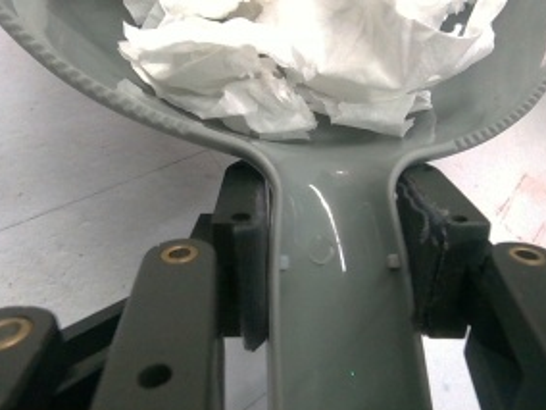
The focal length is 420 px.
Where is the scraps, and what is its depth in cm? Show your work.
Position in the image: (298, 58)
Edge pixels: (135, 69), (464, 69)
Span in the image = 464 − 135 = 329 px
Physical span ≈ 8.3 cm
Depth = focal length × physical span ÷ span in the image = 420 × 8.3 ÷ 329 = 10.6 cm
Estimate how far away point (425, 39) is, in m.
0.101
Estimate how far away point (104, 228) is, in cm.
14.7
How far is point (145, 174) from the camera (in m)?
0.161
